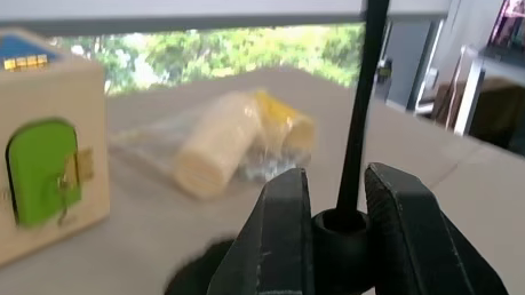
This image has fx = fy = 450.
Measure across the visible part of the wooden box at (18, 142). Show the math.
Physical span ≈ 15.0 cm
Opposite edges: (18, 31), (18, 257)
Apparent span = 257 − 31 = 226 px
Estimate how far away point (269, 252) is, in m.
0.068
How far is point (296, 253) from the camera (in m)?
0.068
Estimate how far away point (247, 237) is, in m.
0.074
